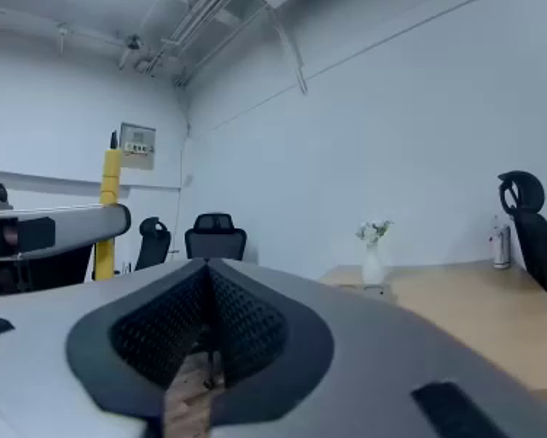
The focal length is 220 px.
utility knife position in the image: not found
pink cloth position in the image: pink cloth not found
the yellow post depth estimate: 0.14 m
